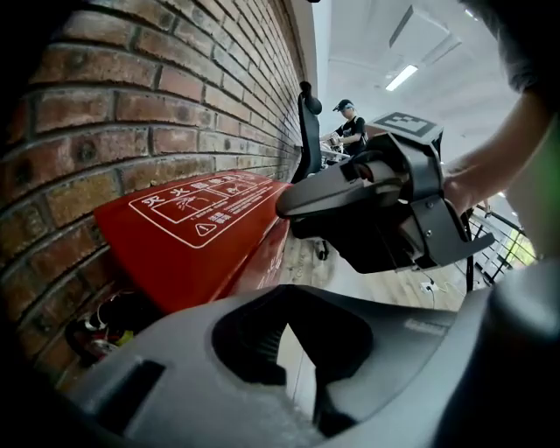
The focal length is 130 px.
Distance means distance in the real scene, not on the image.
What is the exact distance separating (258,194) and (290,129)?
1.101 metres

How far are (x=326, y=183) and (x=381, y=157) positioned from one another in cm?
5.4

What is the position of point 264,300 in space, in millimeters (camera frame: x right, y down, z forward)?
(-13, 55, 82)

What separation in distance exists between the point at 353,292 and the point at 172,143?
96.6cm

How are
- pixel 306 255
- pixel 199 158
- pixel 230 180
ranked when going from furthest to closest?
1. pixel 306 255
2. pixel 199 158
3. pixel 230 180

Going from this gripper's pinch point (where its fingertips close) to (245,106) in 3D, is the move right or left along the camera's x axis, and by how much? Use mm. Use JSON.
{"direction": "left", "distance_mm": 141}

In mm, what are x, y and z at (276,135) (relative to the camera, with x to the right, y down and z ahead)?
(-42, -547, 758)

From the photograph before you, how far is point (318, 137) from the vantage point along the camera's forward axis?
1.039 metres

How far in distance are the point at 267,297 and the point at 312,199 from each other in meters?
0.083

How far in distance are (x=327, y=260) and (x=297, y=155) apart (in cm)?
144.1

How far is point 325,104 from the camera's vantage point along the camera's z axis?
10.036ft

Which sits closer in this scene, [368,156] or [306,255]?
[368,156]

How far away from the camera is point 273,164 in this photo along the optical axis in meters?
0.855

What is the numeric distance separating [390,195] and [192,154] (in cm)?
36.1

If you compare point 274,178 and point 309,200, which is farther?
point 274,178

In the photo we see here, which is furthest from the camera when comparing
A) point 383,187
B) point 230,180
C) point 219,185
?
point 230,180

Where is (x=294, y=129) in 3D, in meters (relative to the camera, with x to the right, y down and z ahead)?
(0.110, -0.913, 1.173)

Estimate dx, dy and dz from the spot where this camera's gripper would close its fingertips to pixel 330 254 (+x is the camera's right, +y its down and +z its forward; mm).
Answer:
(350, 204, 850)

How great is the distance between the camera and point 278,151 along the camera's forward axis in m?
0.878

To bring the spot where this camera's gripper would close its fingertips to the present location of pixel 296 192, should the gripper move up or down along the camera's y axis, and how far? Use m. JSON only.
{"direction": "up", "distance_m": 0.079}

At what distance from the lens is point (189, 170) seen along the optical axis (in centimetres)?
25.6

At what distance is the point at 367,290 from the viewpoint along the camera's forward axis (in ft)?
2.210

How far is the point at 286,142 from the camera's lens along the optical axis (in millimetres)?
1022

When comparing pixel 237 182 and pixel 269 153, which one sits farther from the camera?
pixel 269 153

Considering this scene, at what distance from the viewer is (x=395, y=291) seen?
2.186 ft

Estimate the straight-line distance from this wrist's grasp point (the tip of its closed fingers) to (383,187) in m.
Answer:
0.108

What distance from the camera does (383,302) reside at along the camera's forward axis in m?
0.599
